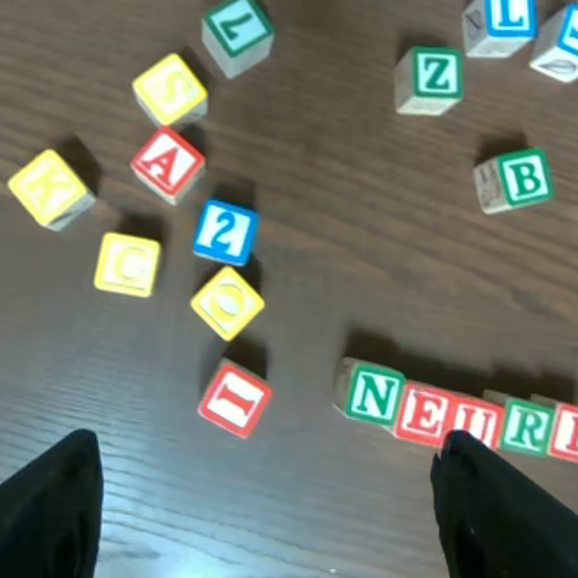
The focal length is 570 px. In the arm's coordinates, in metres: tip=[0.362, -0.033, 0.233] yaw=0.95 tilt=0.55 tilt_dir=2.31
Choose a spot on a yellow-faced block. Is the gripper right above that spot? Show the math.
Yellow-faced block: at (227, 303)
Spot straight below the gripper: (208, 352)
Offset right in the picture ≈ 0.009 m
Offset up in the picture ≈ 0.029 m
Picture right, in the arm's axes = (cos(yaw), sin(yaw)) = (cos(0.95), sin(0.95)) = (0.582, 0.813)
Picture up, in the arm's axes = (-sin(yaw), cos(yaw)) = (-0.813, 0.582)
Move = offset right × picture right + offset up × picture up = 0.009 × (0.582, 0.813) + 0.029 × (-0.813, 0.582) = (-0.018, 0.024) m
Goal = tip + move = (0.362, -0.033) + (-0.018, 0.024) = (0.344, -0.009) m
Length of the move = √((-0.018)² + 0.024²) = 0.030 m
Lined up (within 0.02 m)? 0.030 ≥ 0.02, so no
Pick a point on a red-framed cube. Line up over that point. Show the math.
Red-framed cube: at (238, 392)
Spot straight below the gripper: (208, 352)
Offset right in the picture ≈ 0.015 m
Offset up in the picture ≈ -0.019 m
Picture right, in the arm's axes = (cos(yaw), sin(yaw)) = (cos(0.95), sin(0.95)) = (0.582, 0.813)
Picture up, in the arm's axes = (-sin(yaw), cos(yaw)) = (-0.813, 0.582)
Move = offset right × picture right + offset up × picture up = 0.015 × (0.582, 0.813) + (-0.019) × (-0.813, 0.582) = (0.024, 0.001) m
Goal = tip + move = (0.362, -0.033) + (0.024, 0.001) = (0.386, -0.032) m
Length of the move = √(0.024² + 0.001²) = 0.024 m
Lined up before the move (within 0.02 m)? 0.024 ≥ 0.02, so no
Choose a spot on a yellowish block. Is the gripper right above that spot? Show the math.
Yellowish block: at (173, 95)
Spot straight below the gripper: (208, 352)
Offset right in the picture ≈ -0.023 m
Offset up in the picture ≈ 0.140 m
Picture right, in the arm's axes = (cos(yaw), sin(yaw)) = (cos(0.95), sin(0.95)) = (0.582, 0.813)
Picture up, in the arm's axes = (-sin(yaw), cos(yaw)) = (-0.813, 0.582)
Move = offset right × picture right + offset up × picture up = -0.023 × (0.582, 0.813) + 0.140 × (-0.813, 0.582) = (-0.127, 0.063) m
Goal = tip + move = (0.362, -0.033) + (-0.127, 0.063) = (0.235, 0.030) m
Length of the move = √((-0.127)² + 0.063²) = 0.142 m
Lined up (within 0.02 m)? 0.142 ≥ 0.02, so no
